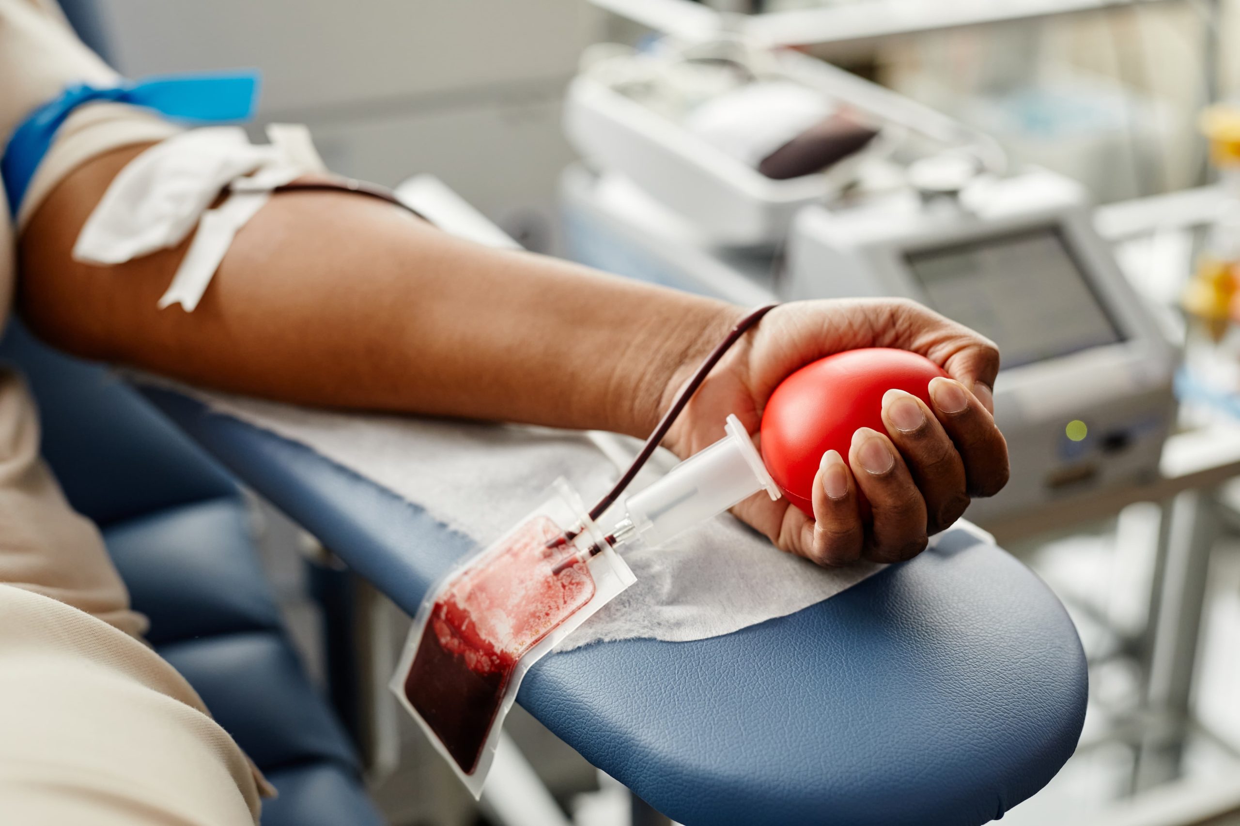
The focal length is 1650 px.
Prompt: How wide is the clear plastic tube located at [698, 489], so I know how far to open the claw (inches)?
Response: 1.0 in or so.

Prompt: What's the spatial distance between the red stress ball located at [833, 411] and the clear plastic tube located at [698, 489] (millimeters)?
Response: Close to 65 mm.

